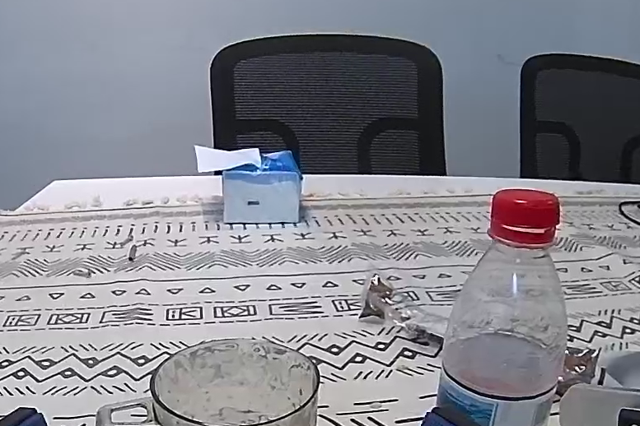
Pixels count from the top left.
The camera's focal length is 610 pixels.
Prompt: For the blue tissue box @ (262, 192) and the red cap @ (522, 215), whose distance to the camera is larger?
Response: the blue tissue box

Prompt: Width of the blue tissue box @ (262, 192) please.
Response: about 9.9 cm

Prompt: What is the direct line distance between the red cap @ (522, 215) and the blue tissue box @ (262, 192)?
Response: about 54.0 cm

